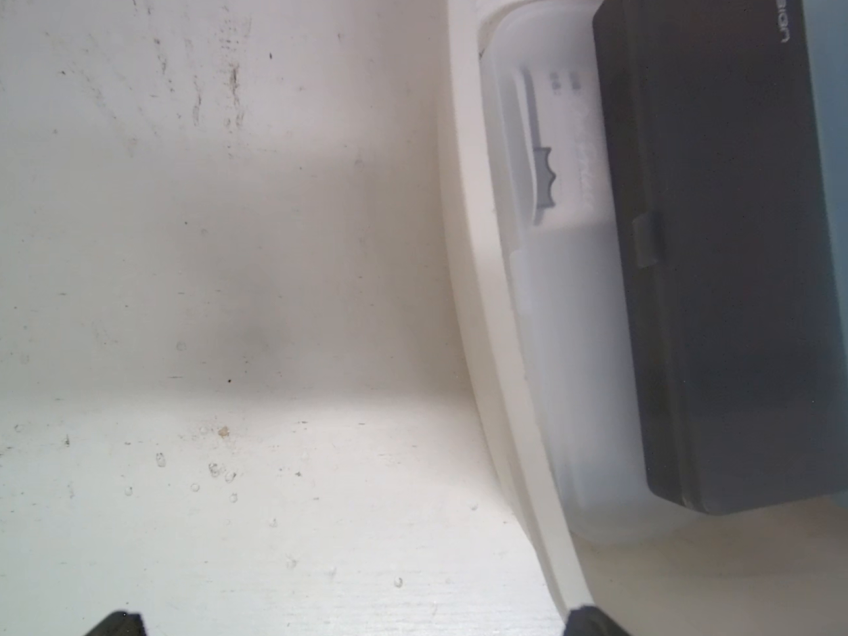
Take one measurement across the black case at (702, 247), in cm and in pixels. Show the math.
Actual size ≈ 7.9 cm
Opposite edges: (621, 257), (827, 233)
Apparent size = √((827 − 621)² + (257 − 233)²) = 207 px
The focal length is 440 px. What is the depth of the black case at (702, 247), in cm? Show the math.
Distance from the camera = focal length × actual size / apparent size = 440 × 7.9 / 207 = 16.8 cm
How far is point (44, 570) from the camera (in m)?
0.177
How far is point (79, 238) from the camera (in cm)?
18.1
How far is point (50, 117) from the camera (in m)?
0.181
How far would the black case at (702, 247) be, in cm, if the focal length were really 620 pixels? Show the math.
Distance from the camera = focal length × actual size / apparent size = 620 × 7.9 / 207 = 23.7 cm
